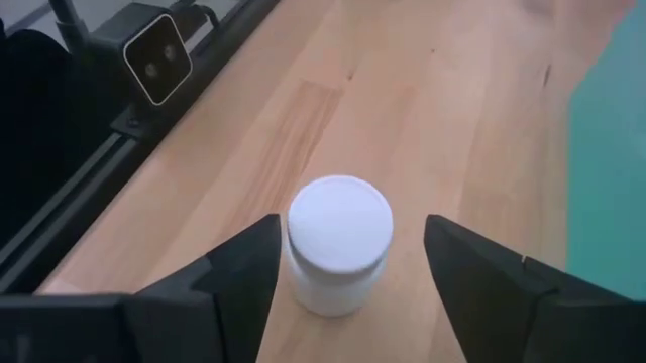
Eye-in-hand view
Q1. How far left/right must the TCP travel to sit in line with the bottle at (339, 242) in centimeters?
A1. left: 0.5 centimeters

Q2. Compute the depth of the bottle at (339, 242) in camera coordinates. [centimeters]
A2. 10.2 centimeters

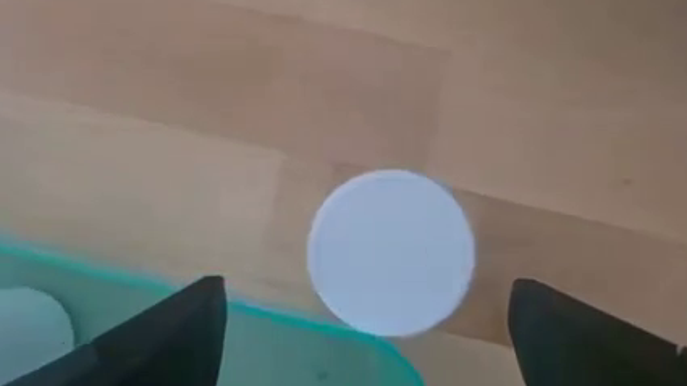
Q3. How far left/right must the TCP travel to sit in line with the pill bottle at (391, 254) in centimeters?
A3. right: 0.4 centimeters

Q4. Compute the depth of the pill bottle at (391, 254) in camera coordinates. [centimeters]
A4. 11.1 centimeters

